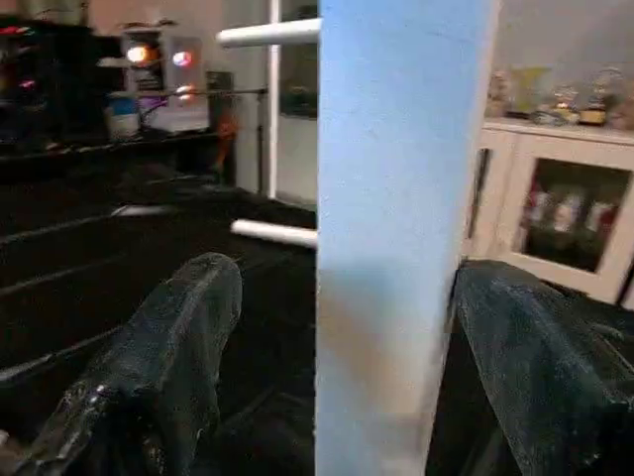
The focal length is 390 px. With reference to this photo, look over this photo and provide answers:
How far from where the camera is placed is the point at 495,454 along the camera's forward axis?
348mm

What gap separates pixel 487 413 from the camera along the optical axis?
1.278 ft

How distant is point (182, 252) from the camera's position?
26.49 inches

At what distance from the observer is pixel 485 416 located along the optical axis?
1.270 feet

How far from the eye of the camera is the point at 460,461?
1.117 feet

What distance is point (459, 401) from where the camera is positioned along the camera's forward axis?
40.4 cm

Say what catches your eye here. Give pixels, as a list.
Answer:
- slanted leg (401,217)
